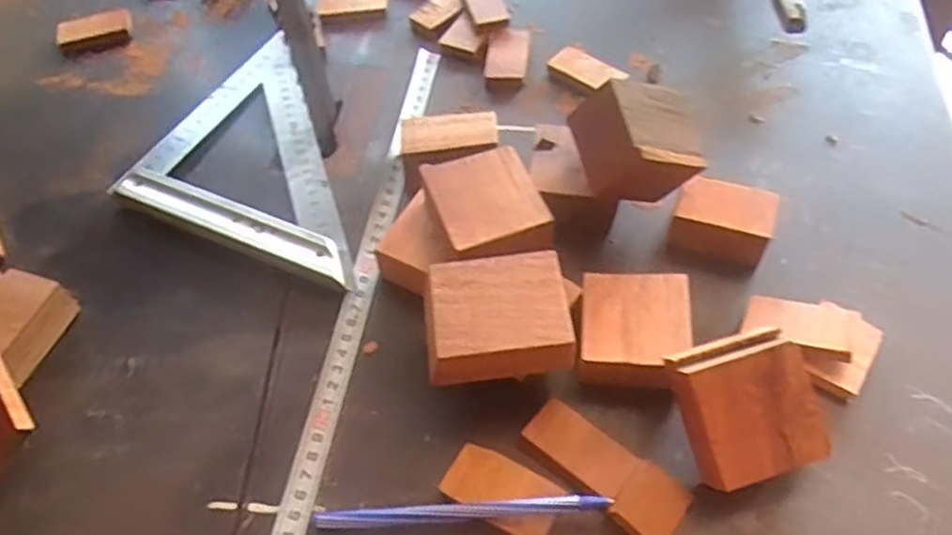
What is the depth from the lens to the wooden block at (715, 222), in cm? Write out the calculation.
Opposite edges: (672, 209), (773, 233)
Physical span across the view ≈ 6.0 cm
Span in pixels = √((773 - 672)² + (233 - 209)²) = 104 px
Focal length ≈ 730 px
Depth = focal length × physical span / span in pixels = 730 × 6.0 / 104 = 42.1 cm
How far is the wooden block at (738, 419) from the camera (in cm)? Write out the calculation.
Opposite edges: (725, 337), (772, 478)
Physical span across the view ≈ 6.9 cm
Span in pixels = √((772 - 725)² + (478 - 337)²) = 149 px
Depth = focal length × physical span / span in pixels = 730 × 6.9 / 149 = 33.8 cm
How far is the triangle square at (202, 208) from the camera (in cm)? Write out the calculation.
Opposite edges: (190, 113), (350, 285)
Physical span across the view ≈ 15.5 cm
Span in pixels = √((350 - 190)² + (285 - 113)²) = 235 px
Depth = focal length × physical span / span in pixels = 730 × 15.5 / 235 = 48.1 cm
